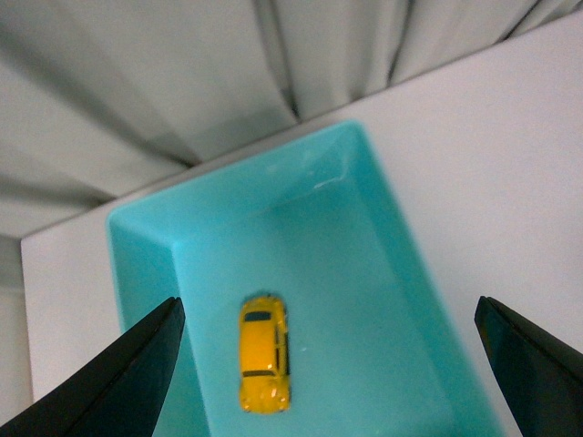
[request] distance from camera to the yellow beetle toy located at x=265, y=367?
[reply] 31.5 centimeters.
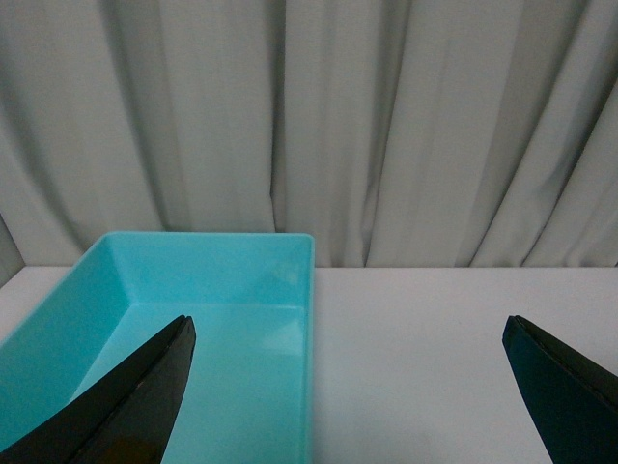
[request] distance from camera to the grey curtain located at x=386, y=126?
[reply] 44.0 centimeters.
